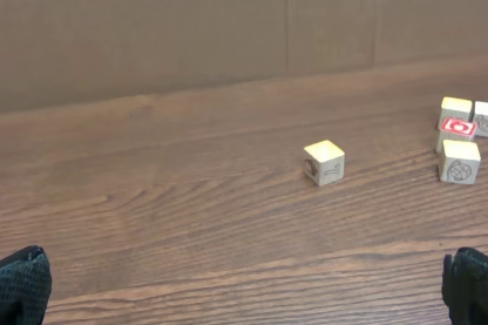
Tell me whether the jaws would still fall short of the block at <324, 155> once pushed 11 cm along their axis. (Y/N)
Y.

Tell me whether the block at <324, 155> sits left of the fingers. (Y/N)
N.

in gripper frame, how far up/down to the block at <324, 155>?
Down by 11.2 cm.

